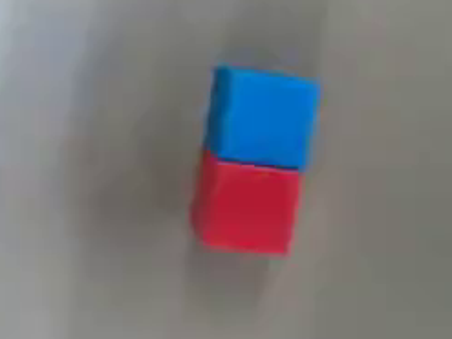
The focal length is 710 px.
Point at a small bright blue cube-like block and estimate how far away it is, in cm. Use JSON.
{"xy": [258, 109], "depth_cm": 26.9}
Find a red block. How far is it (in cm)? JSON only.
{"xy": [244, 204], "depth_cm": 27.2}
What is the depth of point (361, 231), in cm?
32.2
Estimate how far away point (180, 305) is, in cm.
31.8
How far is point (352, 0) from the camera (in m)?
0.305
